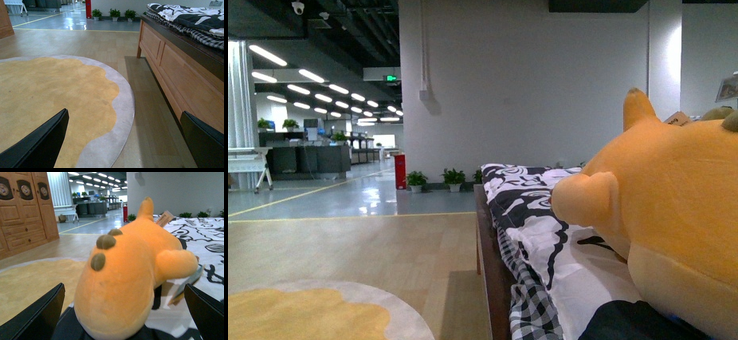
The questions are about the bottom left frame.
- Want to know: the stubby limb @ (175,264) or the big orange-yellow plush animal @ (122,266), nearer the gripper tips?
= big orange-yellow plush animal
